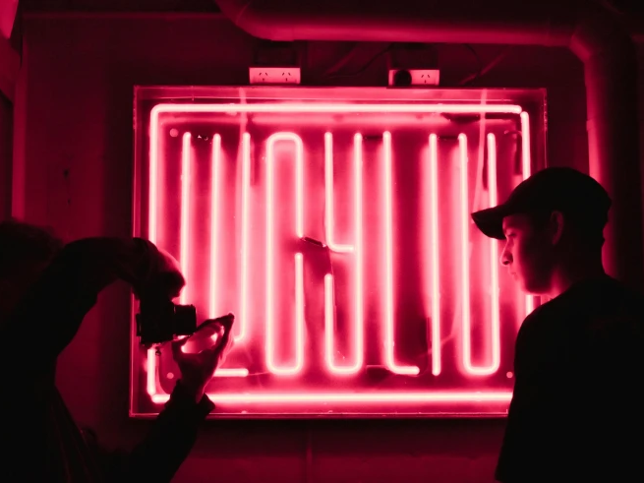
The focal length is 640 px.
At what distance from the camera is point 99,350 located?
2.78m

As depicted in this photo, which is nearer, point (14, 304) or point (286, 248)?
point (14, 304)

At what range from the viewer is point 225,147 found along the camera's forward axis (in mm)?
2744

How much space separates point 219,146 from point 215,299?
2.13 feet

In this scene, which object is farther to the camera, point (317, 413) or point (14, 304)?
point (317, 413)

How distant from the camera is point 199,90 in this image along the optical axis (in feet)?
9.04

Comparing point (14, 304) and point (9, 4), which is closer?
point (14, 304)

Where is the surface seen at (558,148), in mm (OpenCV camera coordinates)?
(1074, -423, 2862)

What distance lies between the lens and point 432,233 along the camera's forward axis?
8.79ft

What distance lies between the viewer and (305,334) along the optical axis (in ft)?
8.73

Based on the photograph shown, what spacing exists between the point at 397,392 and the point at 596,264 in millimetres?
1041

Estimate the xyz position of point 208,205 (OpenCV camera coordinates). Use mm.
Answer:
(-473, -152, 2706)

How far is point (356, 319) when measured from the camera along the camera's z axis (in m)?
2.66

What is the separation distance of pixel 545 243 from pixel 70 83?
7.06ft

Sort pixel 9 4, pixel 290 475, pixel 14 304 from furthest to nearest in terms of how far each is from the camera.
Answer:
1. pixel 290 475
2. pixel 9 4
3. pixel 14 304

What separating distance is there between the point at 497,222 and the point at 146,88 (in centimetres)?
156

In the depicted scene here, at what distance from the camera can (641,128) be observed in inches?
109

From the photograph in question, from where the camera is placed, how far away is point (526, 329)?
1.86 meters

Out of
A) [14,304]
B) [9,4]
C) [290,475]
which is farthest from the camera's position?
[290,475]

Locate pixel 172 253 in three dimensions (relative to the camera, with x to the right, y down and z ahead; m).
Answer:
(-0.61, 0.05, 2.67)

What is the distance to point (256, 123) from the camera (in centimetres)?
275

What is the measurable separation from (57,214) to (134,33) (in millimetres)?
881

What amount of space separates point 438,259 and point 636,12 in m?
1.36
